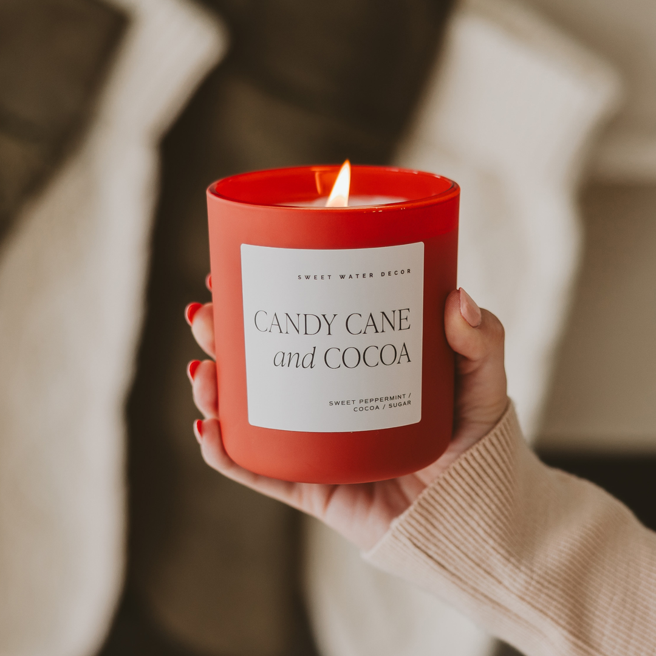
- please estimate depth for the white rectangular label seen at (333, 336)
I need it in m.
- Around 0.332 m.
- distance from camera to the spot at pixel (572, 486) in m?
- Around 0.435 m.
- Tell me how far it is between the candle seen at (333, 321) and the white rectangular label seen at (333, 336). I need it in m.
- Around 0.005 m.
- How far would I have to move to get from the spot at pixel (438, 372) to the spot at pixel (319, 221) in a straight line in m?
- Around 0.069 m.
- Who is nearer to the camera, the spot at pixel (575, 524) or the spot at pixel (438, 372)?
- The spot at pixel (438, 372).
- How far are the spot at pixel (575, 524) and the spot at pixel (572, 486) from each other in m?
- Around 0.027 m.
- What's the depth of the candle seen at (333, 321) in this frame in m?
- Around 0.330 m.
- Camera distance of the spot at pixel (319, 221) in m?
- Around 0.325 m.
